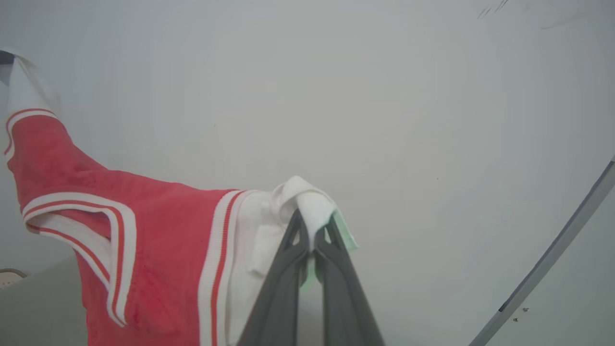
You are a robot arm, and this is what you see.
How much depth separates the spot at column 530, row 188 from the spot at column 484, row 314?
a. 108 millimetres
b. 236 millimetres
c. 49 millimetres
a
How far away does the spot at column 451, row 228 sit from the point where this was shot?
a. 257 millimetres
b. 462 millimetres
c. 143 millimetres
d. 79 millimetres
b
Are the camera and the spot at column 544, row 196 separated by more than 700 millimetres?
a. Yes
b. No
b
